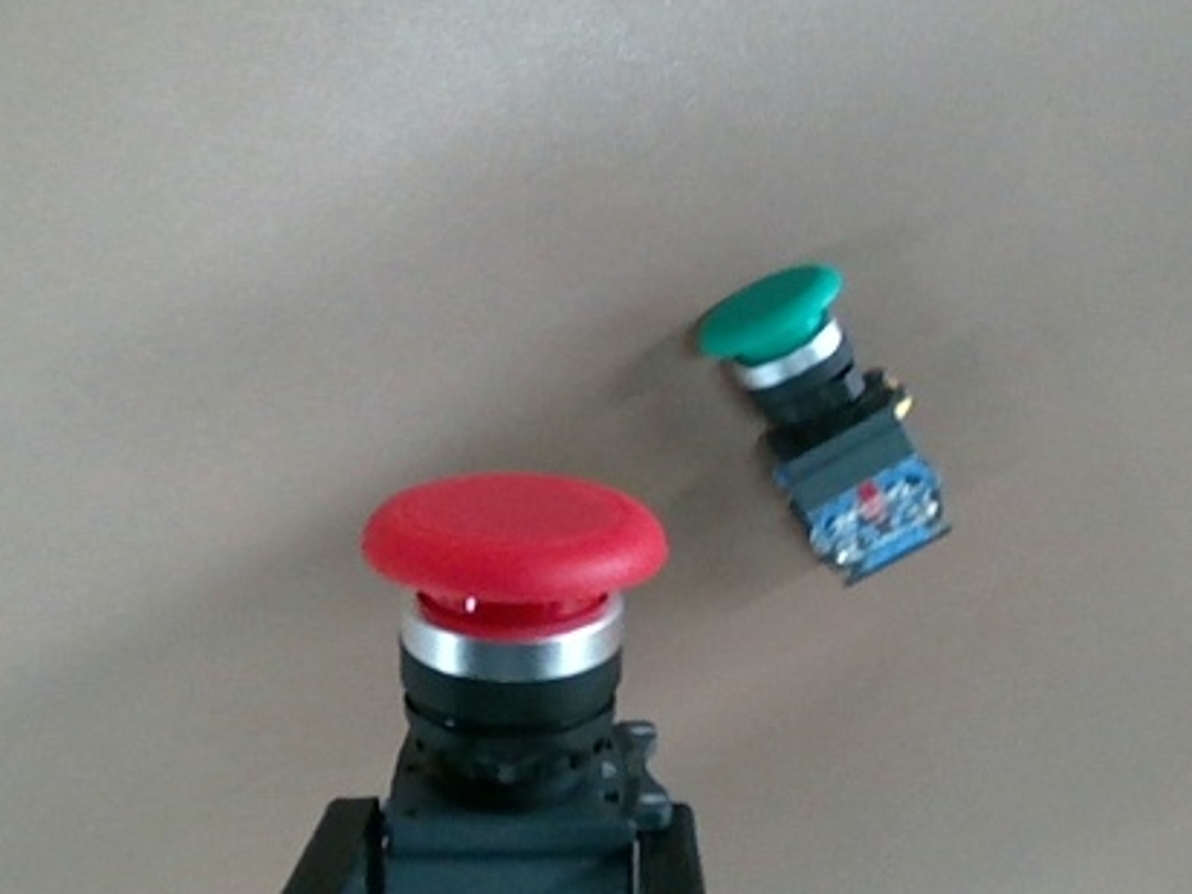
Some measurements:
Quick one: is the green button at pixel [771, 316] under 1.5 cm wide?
no

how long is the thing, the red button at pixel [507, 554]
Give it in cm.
3.8 cm

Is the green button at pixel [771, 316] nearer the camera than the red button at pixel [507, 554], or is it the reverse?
the red button

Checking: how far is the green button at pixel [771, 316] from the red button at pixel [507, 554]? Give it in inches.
6.2 in

